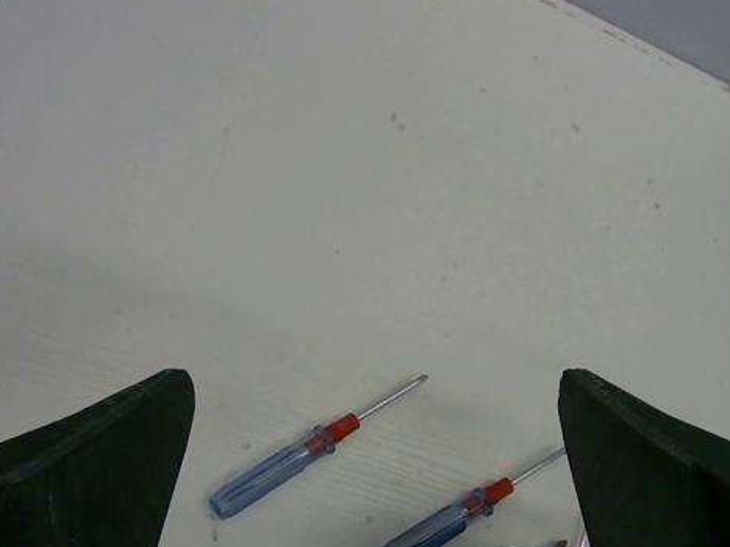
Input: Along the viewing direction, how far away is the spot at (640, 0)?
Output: Somewhere near 61.9cm.
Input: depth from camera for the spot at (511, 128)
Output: The camera is 54.2cm from the spot at (511, 128).
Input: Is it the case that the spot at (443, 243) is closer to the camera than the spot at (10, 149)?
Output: Nope
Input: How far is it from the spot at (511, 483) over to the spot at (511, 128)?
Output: Looks like 30.5cm.
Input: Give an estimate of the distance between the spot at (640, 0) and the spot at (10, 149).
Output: Around 58.4cm, point to point.
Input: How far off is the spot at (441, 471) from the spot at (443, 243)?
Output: Roughly 17.3cm in a straight line.
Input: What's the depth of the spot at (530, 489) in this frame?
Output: It's about 42.1cm away.
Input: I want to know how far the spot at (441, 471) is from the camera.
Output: It's roughly 40.9cm from the lens.
